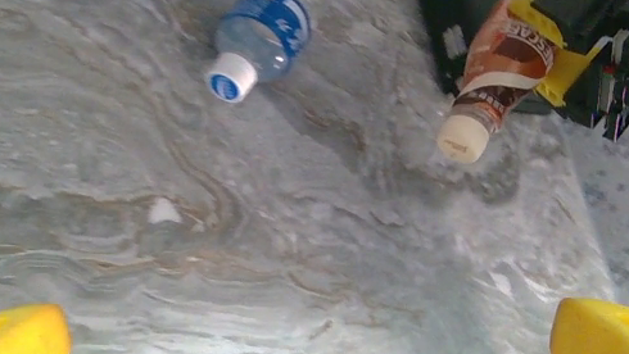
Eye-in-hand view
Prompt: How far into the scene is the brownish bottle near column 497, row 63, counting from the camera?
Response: Roughly 35.2 cm.

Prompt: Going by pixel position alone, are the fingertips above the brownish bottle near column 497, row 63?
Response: No.

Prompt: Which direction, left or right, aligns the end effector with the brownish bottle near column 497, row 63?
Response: Right.

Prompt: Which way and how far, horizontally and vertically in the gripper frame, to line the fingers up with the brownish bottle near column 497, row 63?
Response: Right: 13.4 cm and down: 3.1 cm.

